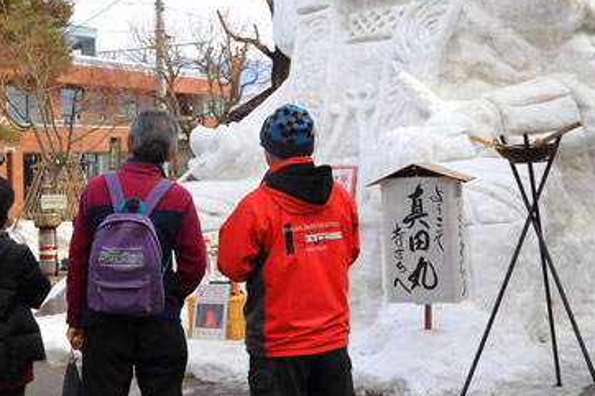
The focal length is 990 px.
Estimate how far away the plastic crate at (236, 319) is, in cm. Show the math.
Edge pixels: (238, 292), (235, 340)
Real span ≈ 34.2 cm
Span in pixels = √((238 - 235)² + (340 - 292)²) = 48 px
Depth = focal length · real span / span in pixels = 990 · 34.2 / 48 = 705.4 cm
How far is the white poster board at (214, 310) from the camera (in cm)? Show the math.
Edge pixels: (213, 281), (208, 339)
Real span ≈ 39.0 cm
Span in pixels = √((213 - 208)² + (339 - 281)²) = 58 px
Depth = focal length · real span / span in pixels = 990 · 39.0 / 58 = 665.7 cm
